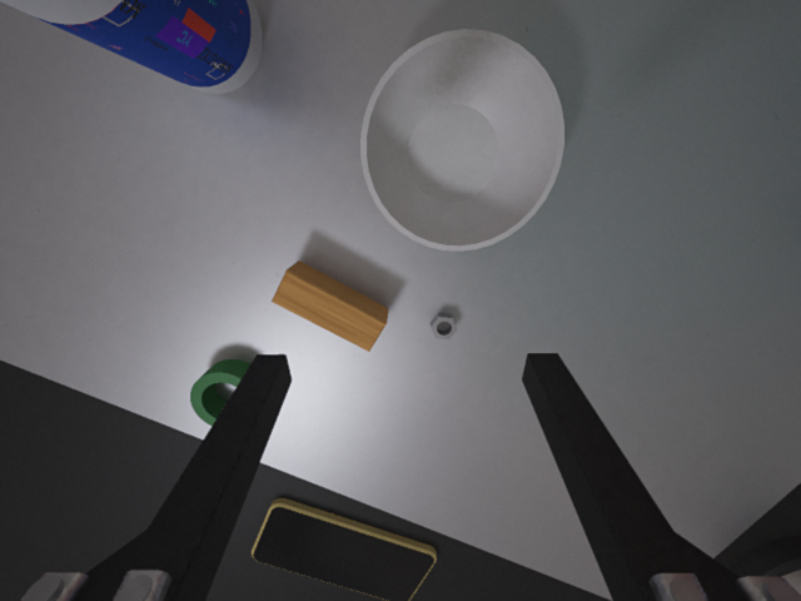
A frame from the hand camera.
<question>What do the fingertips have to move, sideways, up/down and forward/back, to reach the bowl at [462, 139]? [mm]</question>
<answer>Roughly 33 millimetres right, 54 millimetres up and 137 millimetres forward.</answer>
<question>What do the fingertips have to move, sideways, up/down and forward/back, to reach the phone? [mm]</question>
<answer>Roughly 54 millimetres left, 270 millimetres down and 64 millimetres forward.</answer>
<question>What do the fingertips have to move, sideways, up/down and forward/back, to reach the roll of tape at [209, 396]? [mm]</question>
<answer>Roughly 143 millimetres left, 114 millimetres down and 96 millimetres forward.</answer>
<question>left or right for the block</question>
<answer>I'm going with left.</answer>
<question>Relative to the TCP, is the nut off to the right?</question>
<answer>yes</answer>
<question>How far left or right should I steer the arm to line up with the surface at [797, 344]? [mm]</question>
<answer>For the surface at [797, 344]: 281 millimetres right.</answer>
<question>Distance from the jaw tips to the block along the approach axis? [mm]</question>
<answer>94 millimetres forward.</answer>
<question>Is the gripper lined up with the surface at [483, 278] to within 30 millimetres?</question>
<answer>no</answer>
